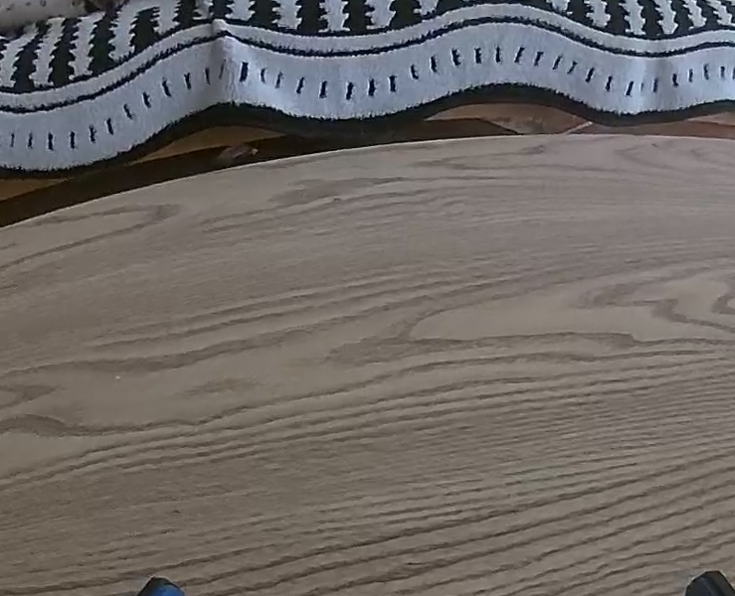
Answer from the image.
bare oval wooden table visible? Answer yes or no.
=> Yes.
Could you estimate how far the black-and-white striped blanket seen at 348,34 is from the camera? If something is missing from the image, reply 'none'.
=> 80.1 centimeters.
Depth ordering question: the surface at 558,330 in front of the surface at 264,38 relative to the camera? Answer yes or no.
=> Yes.
